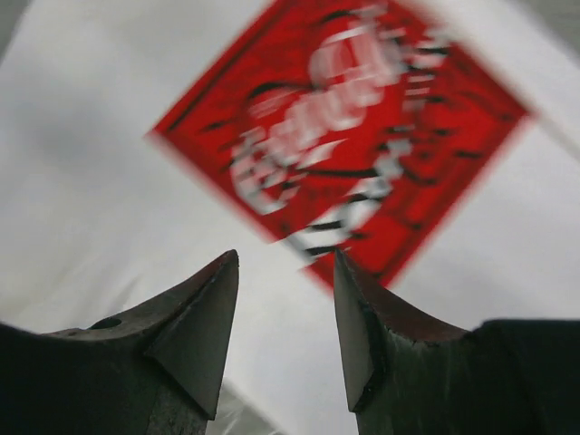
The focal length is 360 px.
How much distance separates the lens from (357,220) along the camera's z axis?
0.323 m

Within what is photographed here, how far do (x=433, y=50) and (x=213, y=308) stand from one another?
1.104 ft

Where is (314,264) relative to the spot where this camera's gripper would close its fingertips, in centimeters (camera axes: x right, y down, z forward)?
(2.0, 2.5, 17.0)

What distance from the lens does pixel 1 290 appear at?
1.036ft

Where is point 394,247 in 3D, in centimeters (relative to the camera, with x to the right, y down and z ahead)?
(8.8, 2.9, 32.2)

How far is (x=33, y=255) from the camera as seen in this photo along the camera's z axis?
12.55 inches

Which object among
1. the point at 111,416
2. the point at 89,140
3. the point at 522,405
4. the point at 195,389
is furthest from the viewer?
the point at 89,140

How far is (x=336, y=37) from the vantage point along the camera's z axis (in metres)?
0.339

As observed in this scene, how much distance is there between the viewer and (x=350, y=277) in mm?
110

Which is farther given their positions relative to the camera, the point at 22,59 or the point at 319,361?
the point at 22,59

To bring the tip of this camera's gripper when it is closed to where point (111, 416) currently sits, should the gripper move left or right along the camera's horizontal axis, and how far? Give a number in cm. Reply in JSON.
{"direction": "left", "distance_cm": 2.4}

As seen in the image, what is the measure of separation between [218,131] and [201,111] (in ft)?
0.085

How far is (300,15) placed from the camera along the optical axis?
0.340 metres

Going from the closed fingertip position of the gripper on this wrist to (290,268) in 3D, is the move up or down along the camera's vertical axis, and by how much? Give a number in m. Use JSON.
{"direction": "down", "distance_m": 0.029}

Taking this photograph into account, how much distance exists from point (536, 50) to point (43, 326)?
0.526 metres

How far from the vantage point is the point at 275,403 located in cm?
30.8

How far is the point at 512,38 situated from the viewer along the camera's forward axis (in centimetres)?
34.1

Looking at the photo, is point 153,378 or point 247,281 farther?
point 247,281

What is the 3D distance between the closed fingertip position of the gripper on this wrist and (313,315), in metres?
0.181

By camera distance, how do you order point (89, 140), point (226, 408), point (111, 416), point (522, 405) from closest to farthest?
point (522, 405)
point (111, 416)
point (226, 408)
point (89, 140)

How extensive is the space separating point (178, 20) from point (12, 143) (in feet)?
0.634

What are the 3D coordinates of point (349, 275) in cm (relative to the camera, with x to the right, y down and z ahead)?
(1.6, 1.9, 11.2)

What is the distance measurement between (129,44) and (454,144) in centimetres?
32.2

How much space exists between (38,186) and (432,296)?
0.373 m

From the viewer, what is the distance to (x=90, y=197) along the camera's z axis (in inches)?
12.74

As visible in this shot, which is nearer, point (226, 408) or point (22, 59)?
point (226, 408)

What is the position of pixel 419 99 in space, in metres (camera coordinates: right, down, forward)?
(0.115, -0.110, 0.334)
